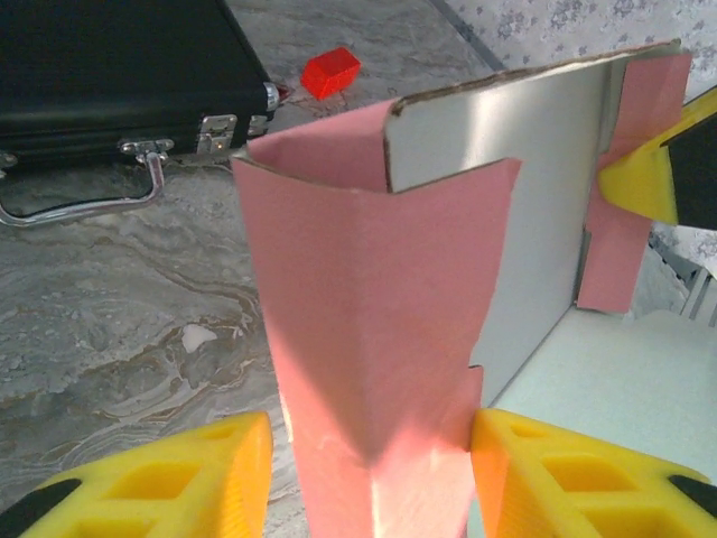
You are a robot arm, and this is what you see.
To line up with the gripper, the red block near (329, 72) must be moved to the right in this image.
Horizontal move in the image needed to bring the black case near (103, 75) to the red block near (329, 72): right.
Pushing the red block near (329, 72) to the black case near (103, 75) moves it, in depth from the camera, closer
